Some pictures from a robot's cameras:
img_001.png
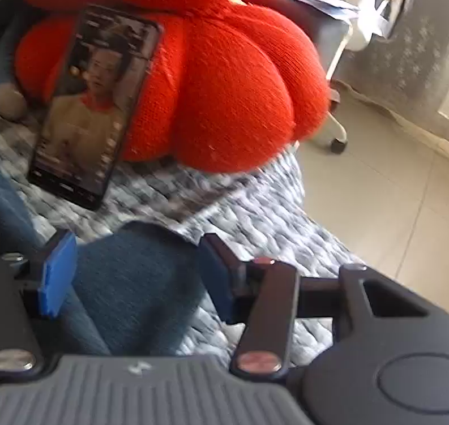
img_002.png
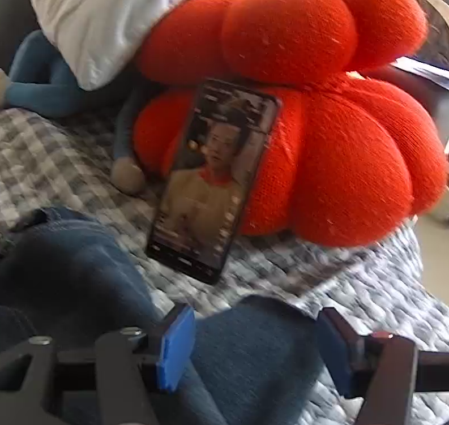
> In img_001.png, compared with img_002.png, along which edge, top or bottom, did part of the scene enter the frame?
Bottom
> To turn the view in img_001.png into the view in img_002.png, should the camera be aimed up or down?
Up
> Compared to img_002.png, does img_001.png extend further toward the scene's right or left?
Right
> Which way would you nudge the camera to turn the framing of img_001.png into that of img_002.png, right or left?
Left
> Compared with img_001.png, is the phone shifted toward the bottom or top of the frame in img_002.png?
Bottom
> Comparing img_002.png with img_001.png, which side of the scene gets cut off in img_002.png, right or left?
Right
